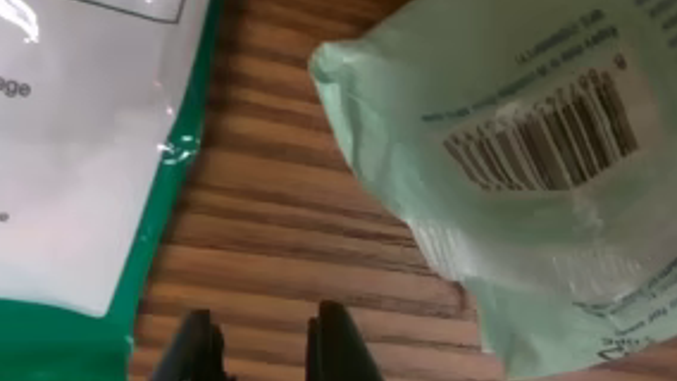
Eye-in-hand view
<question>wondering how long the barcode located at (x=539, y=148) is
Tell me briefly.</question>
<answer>Measured along its longest side, the barcode located at (x=539, y=148) is about 2.2 centimetres.</answer>
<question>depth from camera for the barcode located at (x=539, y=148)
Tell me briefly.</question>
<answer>In this image, the depth of the barcode located at (x=539, y=148) is roughly 10.3 centimetres.</answer>
